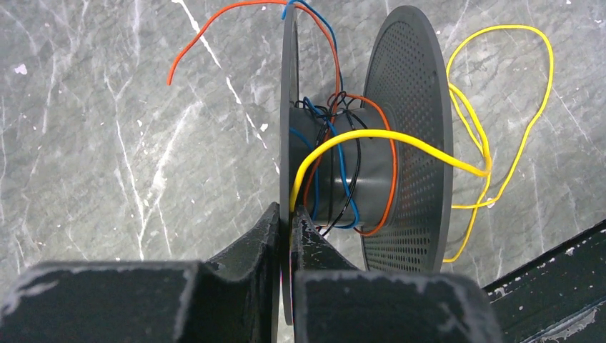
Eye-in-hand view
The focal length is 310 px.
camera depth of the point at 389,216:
7 inches
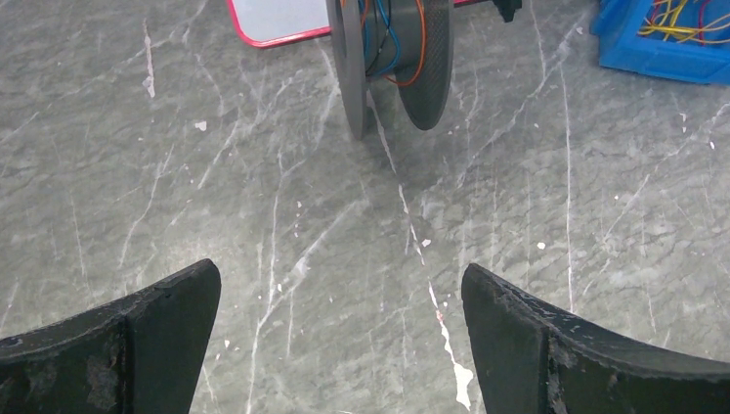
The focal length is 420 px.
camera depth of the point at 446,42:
12 inches
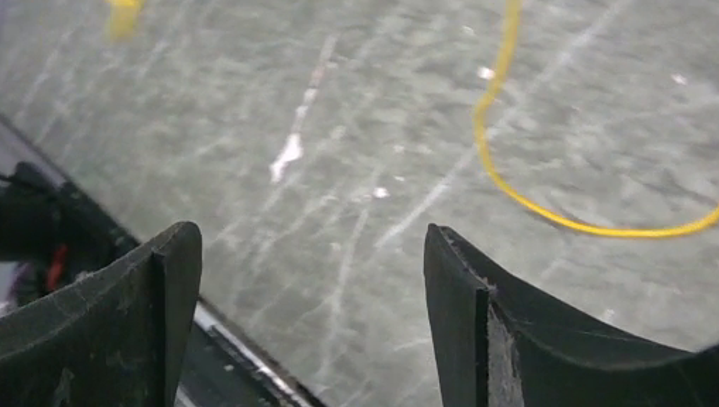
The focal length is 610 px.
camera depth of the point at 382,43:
15 inches
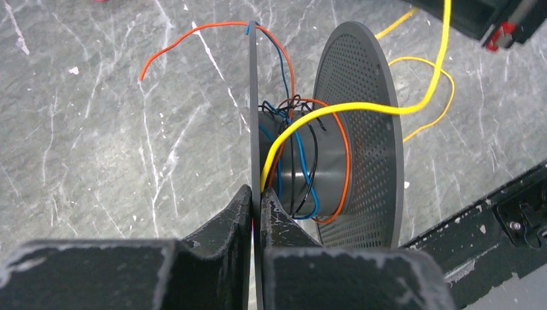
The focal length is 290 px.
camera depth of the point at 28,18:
16 inches
